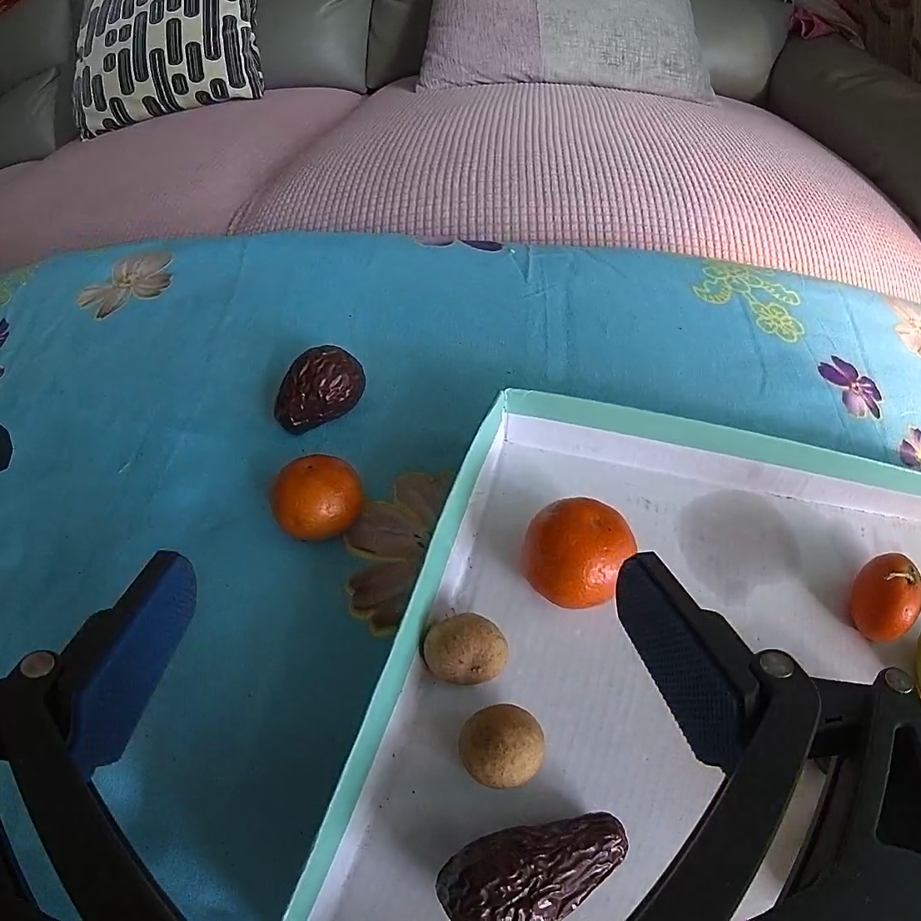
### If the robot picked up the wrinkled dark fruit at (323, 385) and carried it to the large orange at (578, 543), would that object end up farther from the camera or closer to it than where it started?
Closer

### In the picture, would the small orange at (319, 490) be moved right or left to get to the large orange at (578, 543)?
Right

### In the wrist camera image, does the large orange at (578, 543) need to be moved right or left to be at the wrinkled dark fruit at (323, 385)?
Left

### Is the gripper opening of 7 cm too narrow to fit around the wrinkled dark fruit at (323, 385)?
No

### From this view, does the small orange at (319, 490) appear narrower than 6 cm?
Yes

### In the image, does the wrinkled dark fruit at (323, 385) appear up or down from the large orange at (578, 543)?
Up

